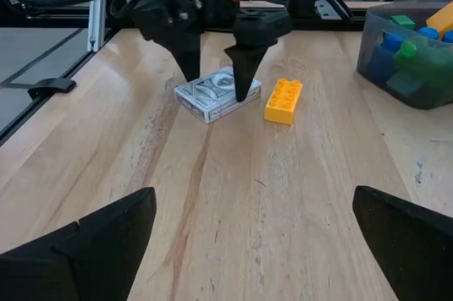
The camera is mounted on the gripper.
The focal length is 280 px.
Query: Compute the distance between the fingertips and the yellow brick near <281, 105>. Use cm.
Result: It's 22.1 cm.
